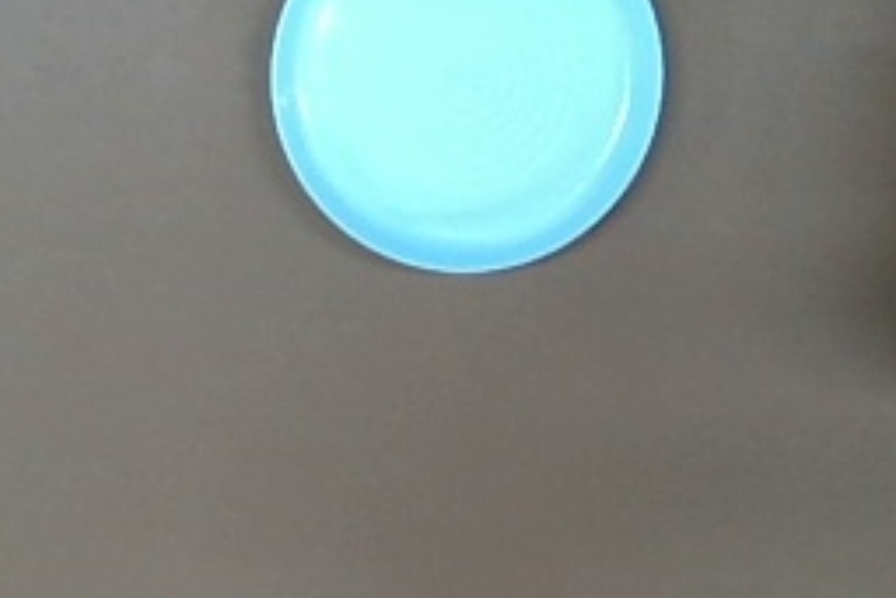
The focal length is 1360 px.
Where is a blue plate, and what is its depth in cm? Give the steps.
Pixel: (467, 68)
Edge pixels: (274, 75), (659, 75)
Apparent size = 659 - 274 = 385 px
Physical size ≈ 18.3 cm
Distance = focal length * physical size / apparent size = 1360 * 18.3 / 385 = 64.6 cm
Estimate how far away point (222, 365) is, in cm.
69.2
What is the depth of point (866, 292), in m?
0.671
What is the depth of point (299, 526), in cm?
70.4
